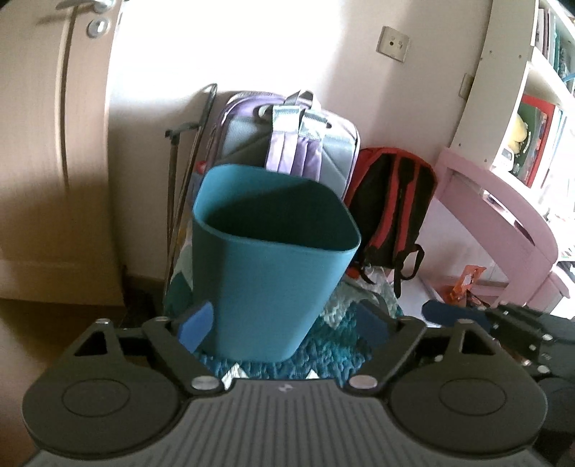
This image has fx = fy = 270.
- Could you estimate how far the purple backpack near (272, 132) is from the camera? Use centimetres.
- From the lens, the purple backpack near (272, 132) is about 46.6 cm away.
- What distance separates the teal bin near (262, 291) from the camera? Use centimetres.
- The estimated depth of the teal bin near (262, 291) from the camera is 33.8 cm.
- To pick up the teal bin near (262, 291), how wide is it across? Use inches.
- The physical width of the teal bin near (262, 291) comes out to 7.7 in.
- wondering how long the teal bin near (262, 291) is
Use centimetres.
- The overall length of the teal bin near (262, 291) works out to 35.1 cm.
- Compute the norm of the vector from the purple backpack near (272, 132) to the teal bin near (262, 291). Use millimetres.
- The purple backpack near (272, 132) and the teal bin near (262, 291) sit about 293 mm from each other.
